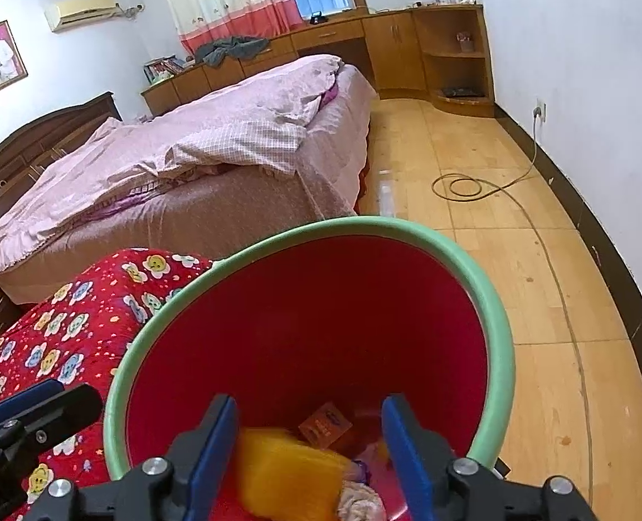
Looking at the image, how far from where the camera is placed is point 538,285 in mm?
872

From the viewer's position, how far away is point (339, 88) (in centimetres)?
140.7

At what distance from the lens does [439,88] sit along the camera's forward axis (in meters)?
2.279

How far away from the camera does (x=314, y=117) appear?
0.974 metres

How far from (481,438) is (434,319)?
121 mm

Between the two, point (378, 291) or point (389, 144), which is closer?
point (378, 291)

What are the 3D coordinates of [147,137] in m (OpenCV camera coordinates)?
(-0.906, -0.697, 1.590)

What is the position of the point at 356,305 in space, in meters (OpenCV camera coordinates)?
(0.030, 0.038, 0.283)

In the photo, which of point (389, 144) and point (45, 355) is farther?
point (389, 144)

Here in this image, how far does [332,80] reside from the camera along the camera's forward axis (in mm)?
1422

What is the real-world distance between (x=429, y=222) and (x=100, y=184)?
47.13 inches

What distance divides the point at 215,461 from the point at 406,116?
254.7 centimetres

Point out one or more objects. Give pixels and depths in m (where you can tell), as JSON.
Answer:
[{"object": "yellow foam net", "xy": [290, 479]}, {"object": "bin", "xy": [491, 318], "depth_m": 0.149}]

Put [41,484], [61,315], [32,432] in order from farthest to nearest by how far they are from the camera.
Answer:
[61,315]
[41,484]
[32,432]

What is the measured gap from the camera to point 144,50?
2999mm

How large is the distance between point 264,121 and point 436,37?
202.8cm

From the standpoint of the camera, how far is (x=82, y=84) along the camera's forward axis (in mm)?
2251

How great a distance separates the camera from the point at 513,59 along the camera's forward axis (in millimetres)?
1349
